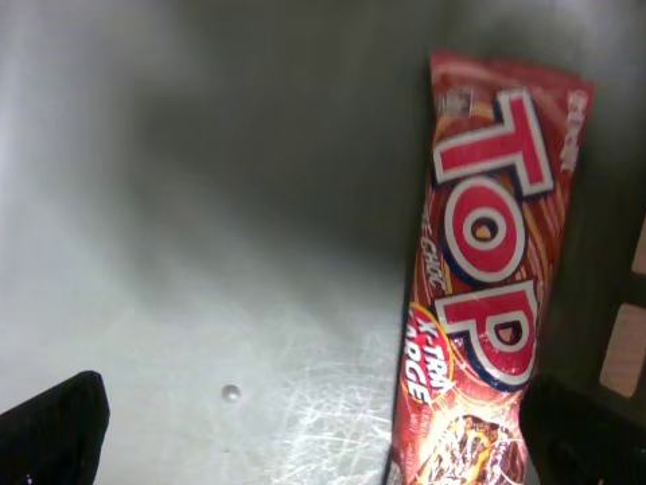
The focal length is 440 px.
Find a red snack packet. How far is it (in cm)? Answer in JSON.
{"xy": [512, 107], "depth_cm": 14.1}
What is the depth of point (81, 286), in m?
0.165
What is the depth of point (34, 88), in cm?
16.1
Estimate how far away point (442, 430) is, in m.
0.147
